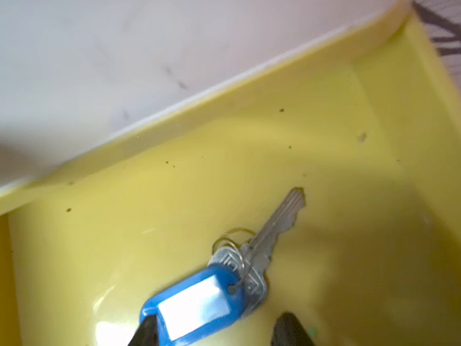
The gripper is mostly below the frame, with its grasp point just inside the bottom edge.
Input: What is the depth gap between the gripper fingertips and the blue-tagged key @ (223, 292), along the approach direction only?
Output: 0.023 meters
